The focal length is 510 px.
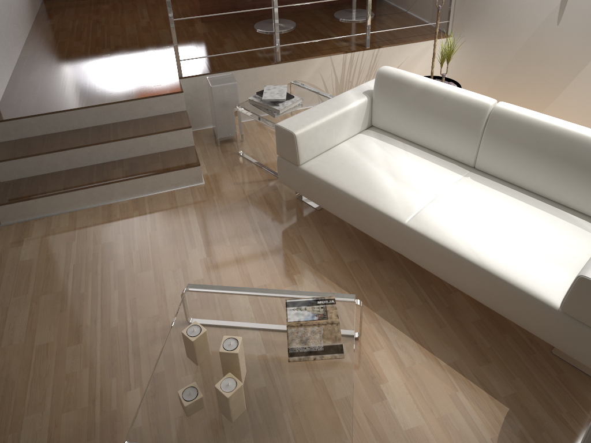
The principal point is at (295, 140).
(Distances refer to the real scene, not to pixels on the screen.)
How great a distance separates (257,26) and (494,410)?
3.58m

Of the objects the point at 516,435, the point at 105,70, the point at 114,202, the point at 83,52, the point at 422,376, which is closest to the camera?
the point at 516,435

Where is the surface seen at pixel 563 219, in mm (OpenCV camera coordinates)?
(1200, 353, 2263)

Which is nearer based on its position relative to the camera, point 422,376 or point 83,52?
point 422,376

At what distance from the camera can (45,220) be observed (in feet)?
9.94

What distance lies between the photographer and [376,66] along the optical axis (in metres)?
4.19

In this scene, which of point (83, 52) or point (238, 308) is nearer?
point (238, 308)

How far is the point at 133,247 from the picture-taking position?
9.17 ft

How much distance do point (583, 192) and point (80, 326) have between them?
2370 millimetres

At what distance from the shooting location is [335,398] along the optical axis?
173 cm

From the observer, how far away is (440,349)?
7.10 ft

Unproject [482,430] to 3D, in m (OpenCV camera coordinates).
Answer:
(0.69, 1.07, 1.86)

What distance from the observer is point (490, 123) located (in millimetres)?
2527

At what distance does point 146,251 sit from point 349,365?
139 cm

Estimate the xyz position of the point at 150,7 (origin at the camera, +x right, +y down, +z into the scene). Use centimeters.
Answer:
(-155, -143, 541)

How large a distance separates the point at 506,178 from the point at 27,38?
4.25 metres

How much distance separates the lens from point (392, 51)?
164 inches

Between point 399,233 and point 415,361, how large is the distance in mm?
547

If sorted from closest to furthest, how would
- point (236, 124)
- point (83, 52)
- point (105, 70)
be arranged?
point (236, 124)
point (105, 70)
point (83, 52)

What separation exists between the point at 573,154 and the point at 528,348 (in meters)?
0.87

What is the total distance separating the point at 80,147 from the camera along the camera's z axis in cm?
320

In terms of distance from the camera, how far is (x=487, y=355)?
2133mm

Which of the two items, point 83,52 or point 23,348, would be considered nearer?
point 23,348
